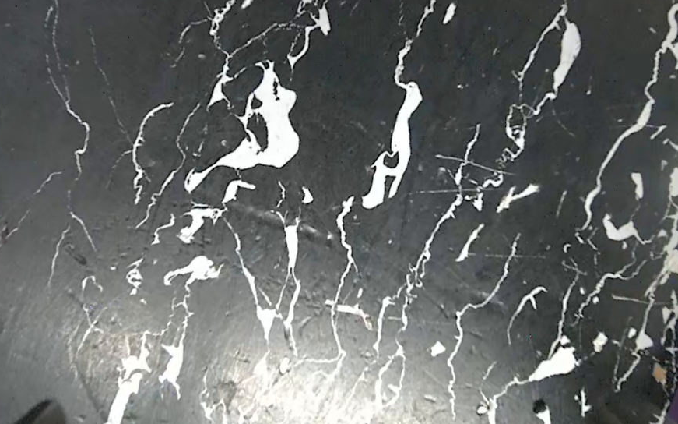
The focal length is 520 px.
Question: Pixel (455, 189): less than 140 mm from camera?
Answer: No.

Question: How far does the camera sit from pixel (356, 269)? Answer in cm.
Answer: 22.8 cm.

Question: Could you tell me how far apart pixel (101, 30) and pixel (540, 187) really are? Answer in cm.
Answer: 19.3 cm.

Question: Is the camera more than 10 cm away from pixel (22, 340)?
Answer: Yes.

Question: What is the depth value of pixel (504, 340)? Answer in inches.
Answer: 9.5 in.

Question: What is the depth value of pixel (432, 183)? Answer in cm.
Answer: 22.4 cm.

